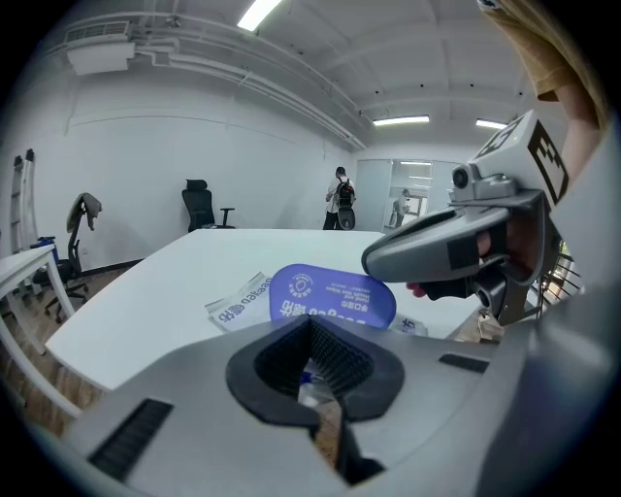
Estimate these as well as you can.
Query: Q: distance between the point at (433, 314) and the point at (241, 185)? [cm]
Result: 279 cm
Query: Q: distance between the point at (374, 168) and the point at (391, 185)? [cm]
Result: 79 cm
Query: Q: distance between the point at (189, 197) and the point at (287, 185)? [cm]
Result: 191 cm
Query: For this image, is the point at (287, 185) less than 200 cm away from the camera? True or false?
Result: False
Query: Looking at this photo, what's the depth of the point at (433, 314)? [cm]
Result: 16 cm
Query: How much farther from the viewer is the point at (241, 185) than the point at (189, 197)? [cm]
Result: 70 cm
